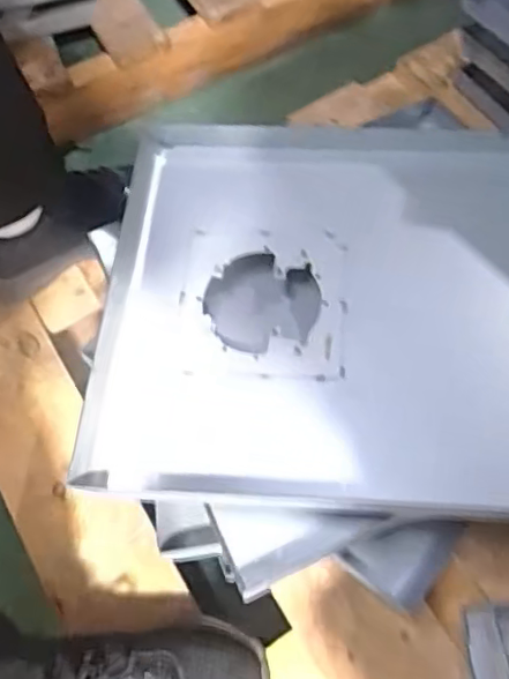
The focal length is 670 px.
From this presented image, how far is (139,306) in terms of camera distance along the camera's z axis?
537 mm

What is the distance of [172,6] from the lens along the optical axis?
1.222 m

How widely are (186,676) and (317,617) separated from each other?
4.74 inches

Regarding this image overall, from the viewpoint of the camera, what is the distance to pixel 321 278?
542mm

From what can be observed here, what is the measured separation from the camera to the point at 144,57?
922 millimetres

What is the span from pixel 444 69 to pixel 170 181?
407mm

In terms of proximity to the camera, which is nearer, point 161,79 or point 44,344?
point 44,344

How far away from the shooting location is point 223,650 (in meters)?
0.475

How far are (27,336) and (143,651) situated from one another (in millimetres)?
329

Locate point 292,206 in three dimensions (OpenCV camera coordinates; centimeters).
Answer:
(3.3, -11.6, 58.3)

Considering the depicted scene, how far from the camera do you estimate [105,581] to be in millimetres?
556

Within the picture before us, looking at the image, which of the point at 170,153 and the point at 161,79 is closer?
the point at 170,153

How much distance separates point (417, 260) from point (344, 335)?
91 millimetres

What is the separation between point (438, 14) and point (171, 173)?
664 millimetres

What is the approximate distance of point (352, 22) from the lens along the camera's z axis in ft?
3.419

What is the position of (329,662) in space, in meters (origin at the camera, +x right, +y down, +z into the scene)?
(0.058, 0.248, 0.516)

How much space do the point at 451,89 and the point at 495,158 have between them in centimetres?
26.2

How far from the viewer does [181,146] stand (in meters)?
0.619

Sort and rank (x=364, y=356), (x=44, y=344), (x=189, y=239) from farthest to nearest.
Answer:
(x=44, y=344) > (x=189, y=239) > (x=364, y=356)

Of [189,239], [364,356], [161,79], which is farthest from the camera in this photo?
[161,79]

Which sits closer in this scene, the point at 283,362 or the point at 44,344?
the point at 283,362

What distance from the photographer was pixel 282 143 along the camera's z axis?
0.610 metres

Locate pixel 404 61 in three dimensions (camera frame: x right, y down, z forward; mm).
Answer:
(181, -334, 800)
